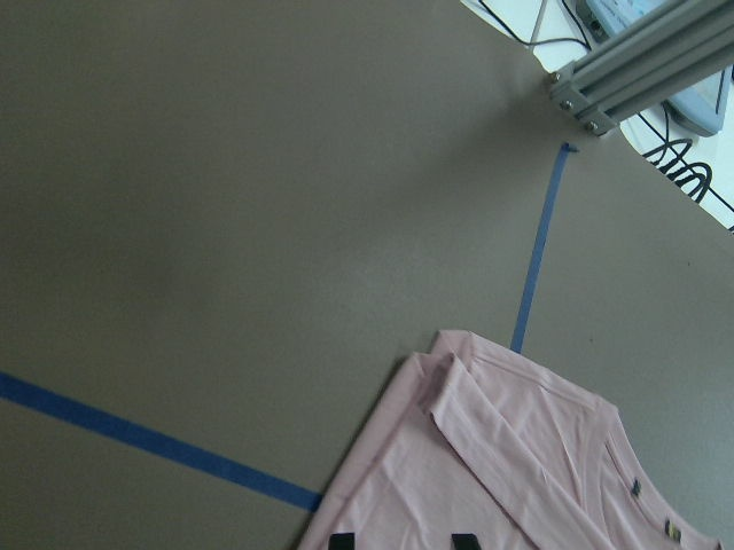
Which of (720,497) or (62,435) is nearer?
(62,435)

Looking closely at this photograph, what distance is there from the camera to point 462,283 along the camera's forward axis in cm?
37.6

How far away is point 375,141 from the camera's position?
0.37 meters

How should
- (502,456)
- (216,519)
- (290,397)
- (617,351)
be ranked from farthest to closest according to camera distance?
(617,351), (502,456), (290,397), (216,519)

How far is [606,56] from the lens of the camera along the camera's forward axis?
41.9cm

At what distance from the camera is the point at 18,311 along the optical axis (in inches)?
9.60

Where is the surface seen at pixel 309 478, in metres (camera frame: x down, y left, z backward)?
(0.110, 0.032, -0.293)

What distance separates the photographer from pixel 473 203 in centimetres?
39.8

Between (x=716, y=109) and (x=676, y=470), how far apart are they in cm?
58.4

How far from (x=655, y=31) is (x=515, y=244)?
182 millimetres

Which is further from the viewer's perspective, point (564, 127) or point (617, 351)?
point (564, 127)

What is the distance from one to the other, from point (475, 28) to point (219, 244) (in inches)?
11.59

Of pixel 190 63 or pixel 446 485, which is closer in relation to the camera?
pixel 190 63

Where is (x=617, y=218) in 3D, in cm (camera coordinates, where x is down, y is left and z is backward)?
(-5.4, -22.7, -48.4)

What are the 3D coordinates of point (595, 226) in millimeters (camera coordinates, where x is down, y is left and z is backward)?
(-45, -199, -465)

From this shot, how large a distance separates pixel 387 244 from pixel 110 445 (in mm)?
195

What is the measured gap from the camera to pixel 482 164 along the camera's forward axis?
0.41 meters

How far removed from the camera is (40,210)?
0.26 m

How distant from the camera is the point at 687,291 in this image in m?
0.51

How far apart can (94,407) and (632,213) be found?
46.5 cm

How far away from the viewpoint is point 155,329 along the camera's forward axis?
0.27 m

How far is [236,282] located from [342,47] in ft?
0.61

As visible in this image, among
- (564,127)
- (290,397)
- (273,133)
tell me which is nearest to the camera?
(290,397)
